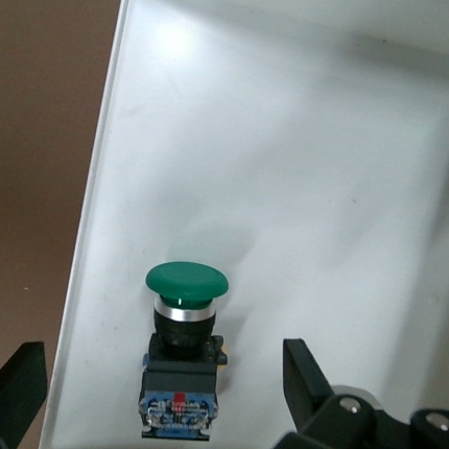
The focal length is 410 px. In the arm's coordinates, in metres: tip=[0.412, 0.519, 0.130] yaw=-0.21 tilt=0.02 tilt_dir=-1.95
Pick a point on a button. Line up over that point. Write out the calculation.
Button: at (183, 350)
Where the gripper would land: (165, 329)
Gap right in the picture ≈ 0.007 m
Gap up in the picture ≈ -0.011 m
Picture right, in the arm's axes = (cos(yaw), sin(yaw)) = (cos(-0.21), sin(-0.21)) = (0.978, -0.208)
Picture up, in the arm's axes = (-sin(yaw), cos(yaw)) = (0.208, 0.978)
Move = gap right × picture right + gap up × picture up = 0.007 × (0.978, -0.208) + (-0.011) × (0.208, 0.978) = (0.005, -0.012) m
Goal = tip + move = (0.412, 0.519) + (0.005, -0.012) = (0.417, 0.507) m
Distance to move = √(0.005² + (-0.012)²) = 0.013 m
Already lined up (within 0.02 m)? 0.013 < 0.02, so yes
